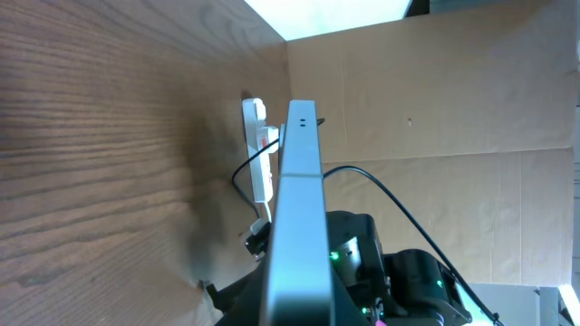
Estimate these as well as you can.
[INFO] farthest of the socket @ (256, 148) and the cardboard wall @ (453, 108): the cardboard wall
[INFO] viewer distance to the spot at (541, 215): 0.835 m
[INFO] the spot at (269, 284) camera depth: 0.062 m
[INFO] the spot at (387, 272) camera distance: 0.330 m
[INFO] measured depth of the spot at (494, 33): 0.783 m
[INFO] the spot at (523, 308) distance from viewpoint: 3.137 m
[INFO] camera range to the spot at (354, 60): 0.895 m
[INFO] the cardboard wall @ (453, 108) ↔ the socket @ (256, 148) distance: 0.615 m
